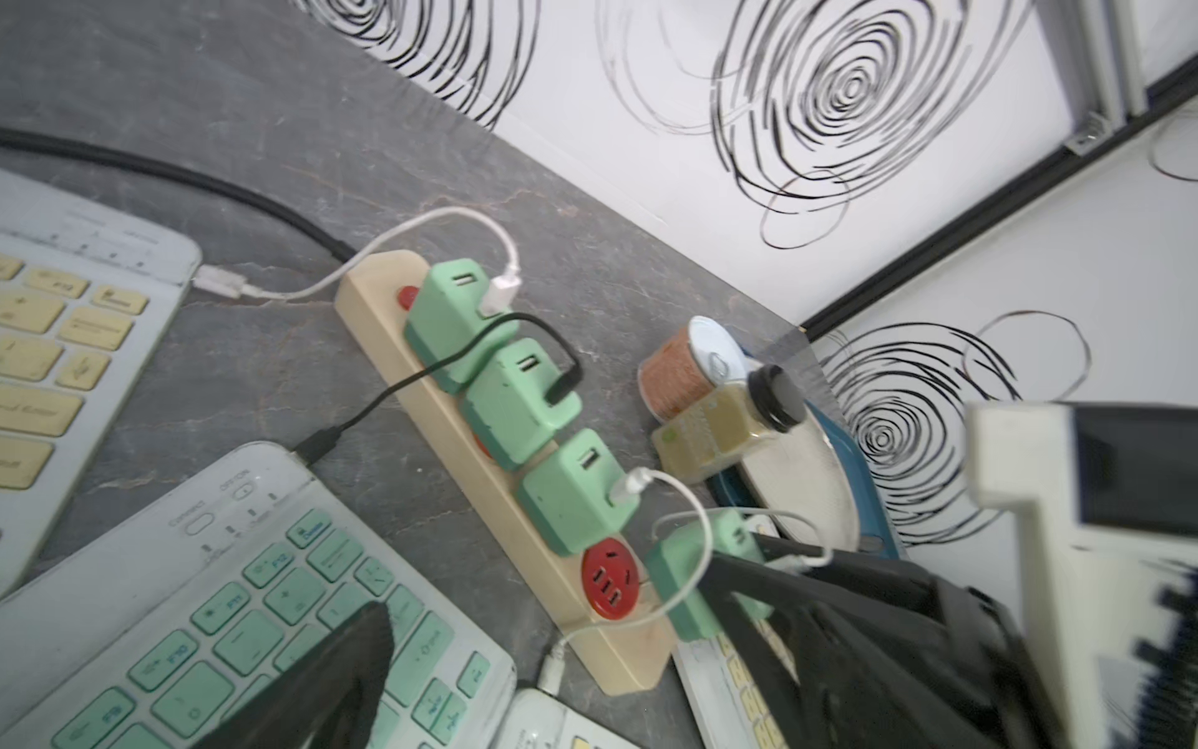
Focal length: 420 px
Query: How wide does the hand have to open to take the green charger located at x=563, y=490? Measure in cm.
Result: 4.8 cm
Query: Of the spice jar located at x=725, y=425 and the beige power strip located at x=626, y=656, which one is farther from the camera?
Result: the spice jar
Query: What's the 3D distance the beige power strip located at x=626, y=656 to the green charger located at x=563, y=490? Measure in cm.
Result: 8.8 cm
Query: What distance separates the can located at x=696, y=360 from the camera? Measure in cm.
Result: 31.7 cm
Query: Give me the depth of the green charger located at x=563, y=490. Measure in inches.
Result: 6.9 in
